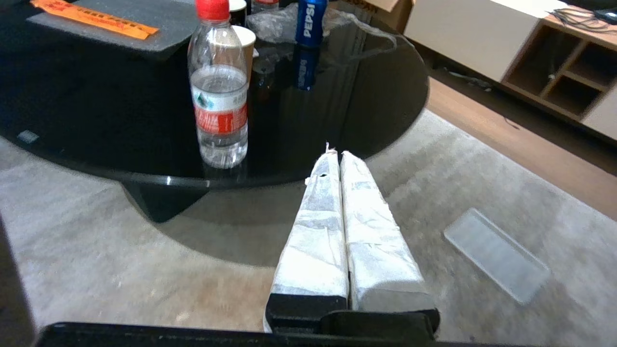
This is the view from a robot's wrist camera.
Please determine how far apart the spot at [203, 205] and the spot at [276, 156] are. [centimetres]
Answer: 52 centimetres.
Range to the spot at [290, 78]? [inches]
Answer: 24 inches.
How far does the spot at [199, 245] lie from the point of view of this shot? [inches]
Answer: 32 inches.
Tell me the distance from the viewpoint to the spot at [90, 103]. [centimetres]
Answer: 49 centimetres.
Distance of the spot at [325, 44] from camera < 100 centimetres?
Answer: Yes.
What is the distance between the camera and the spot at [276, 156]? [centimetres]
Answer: 46 centimetres.
